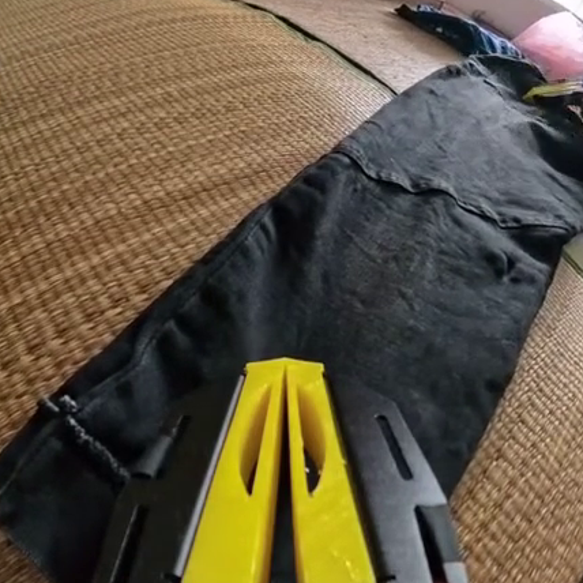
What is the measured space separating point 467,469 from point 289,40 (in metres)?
0.614

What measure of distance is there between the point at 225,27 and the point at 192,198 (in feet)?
1.346

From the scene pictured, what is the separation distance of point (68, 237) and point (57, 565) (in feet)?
0.664

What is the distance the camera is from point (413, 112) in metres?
0.465

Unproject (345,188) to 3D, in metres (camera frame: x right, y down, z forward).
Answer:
(0.044, -0.085, 0.314)

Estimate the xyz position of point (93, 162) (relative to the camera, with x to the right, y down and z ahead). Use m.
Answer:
(-0.159, -0.110, 0.284)

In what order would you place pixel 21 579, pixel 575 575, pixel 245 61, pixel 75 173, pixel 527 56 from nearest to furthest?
1. pixel 21 579
2. pixel 575 575
3. pixel 75 173
4. pixel 245 61
5. pixel 527 56

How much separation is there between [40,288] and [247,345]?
0.137m

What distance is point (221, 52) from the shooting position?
45.4cm

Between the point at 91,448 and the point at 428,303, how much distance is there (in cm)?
23.2

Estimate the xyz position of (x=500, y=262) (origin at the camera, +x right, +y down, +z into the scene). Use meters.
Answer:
(0.186, -0.031, 0.318)

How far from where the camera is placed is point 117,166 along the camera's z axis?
286 millimetres

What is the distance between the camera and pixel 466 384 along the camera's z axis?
9.18 inches

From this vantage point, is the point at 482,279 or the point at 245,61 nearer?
the point at 482,279

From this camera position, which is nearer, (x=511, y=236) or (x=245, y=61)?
(x=511, y=236)

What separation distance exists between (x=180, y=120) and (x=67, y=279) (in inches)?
7.80

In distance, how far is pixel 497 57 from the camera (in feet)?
2.536

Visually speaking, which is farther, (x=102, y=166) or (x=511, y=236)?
(x=511, y=236)

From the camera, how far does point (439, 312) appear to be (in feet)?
0.872

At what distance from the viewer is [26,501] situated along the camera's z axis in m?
0.118

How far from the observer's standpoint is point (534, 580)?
16.8 cm

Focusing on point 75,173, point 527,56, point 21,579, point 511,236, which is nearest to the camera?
point 21,579

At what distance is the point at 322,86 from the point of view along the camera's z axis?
0.458 metres
